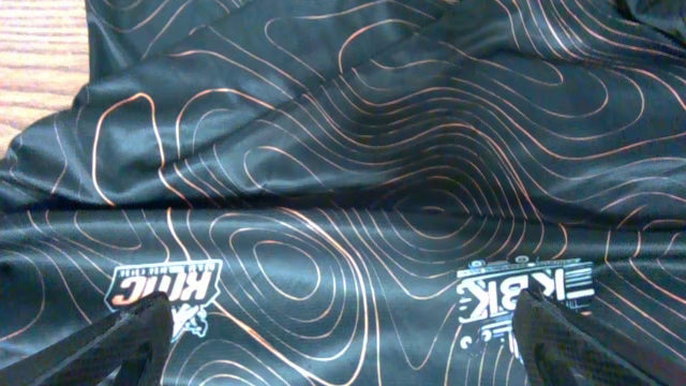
[request] my fingertips and the black fabric at (351, 146), less than 10 centimetres apart?
[reply] No.
